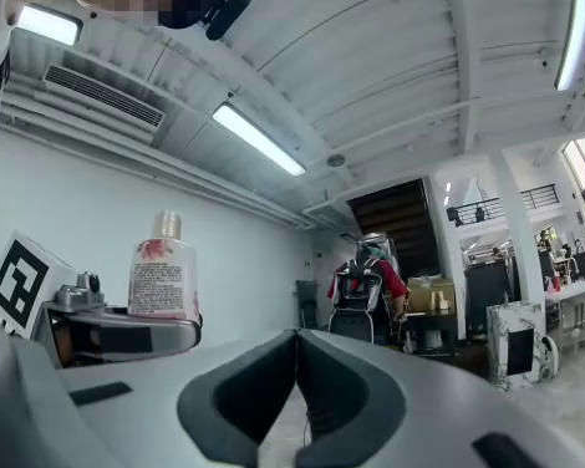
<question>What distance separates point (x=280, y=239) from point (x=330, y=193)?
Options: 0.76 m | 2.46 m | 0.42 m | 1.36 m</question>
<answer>1.36 m</answer>
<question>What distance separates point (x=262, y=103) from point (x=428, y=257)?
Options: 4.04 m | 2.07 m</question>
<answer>4.04 m</answer>
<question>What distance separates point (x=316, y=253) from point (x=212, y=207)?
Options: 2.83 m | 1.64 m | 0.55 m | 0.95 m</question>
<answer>2.83 m</answer>
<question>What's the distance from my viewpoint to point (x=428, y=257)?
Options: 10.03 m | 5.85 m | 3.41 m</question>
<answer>3.41 m</answer>
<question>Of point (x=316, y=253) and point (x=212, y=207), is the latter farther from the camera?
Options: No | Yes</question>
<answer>No</answer>
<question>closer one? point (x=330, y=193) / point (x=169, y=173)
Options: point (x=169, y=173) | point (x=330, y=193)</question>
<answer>point (x=169, y=173)</answer>
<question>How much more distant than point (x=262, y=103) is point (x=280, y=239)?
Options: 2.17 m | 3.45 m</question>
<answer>2.17 m</answer>
